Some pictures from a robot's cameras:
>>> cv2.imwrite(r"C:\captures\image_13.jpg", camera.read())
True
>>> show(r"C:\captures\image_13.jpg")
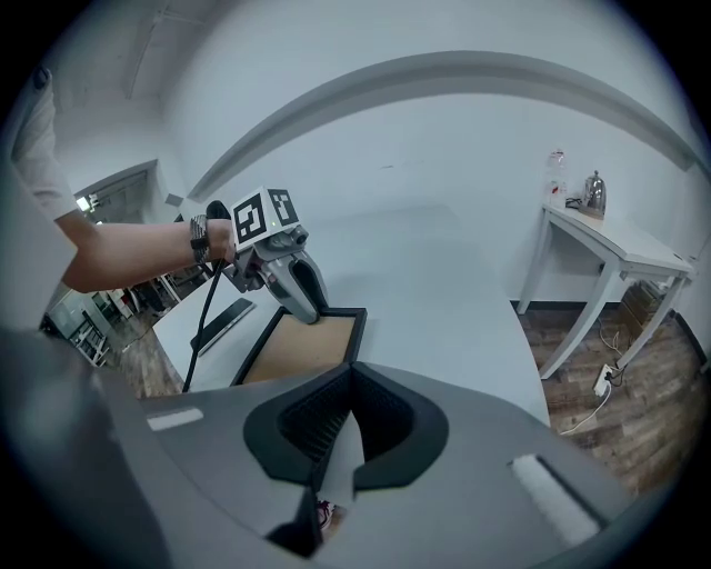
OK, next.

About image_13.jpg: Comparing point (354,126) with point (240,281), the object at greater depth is point (354,126).
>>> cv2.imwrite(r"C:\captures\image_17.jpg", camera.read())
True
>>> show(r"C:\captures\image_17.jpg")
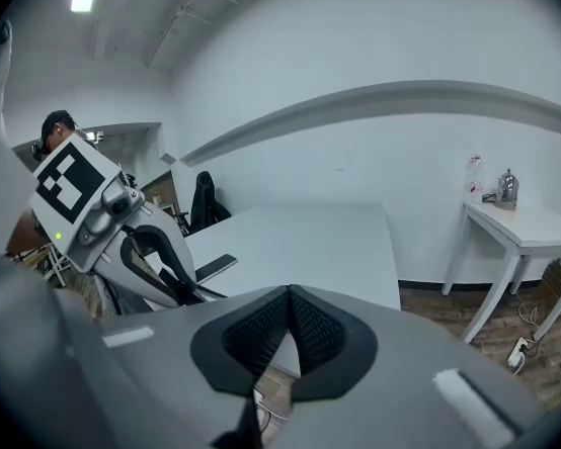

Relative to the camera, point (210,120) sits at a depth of 48.6 inches.
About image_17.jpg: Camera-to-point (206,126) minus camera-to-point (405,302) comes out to 16.7 inches.
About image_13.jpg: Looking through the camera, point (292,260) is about 9.3 inches away.
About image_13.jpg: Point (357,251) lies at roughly 18.3 inches from the camera.
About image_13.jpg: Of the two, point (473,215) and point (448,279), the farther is point (473,215).
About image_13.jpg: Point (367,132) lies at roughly 21.8 inches from the camera.
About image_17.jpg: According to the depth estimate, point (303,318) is 3.4 inches from the camera.
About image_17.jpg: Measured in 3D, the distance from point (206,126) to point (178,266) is 65.2 inches.
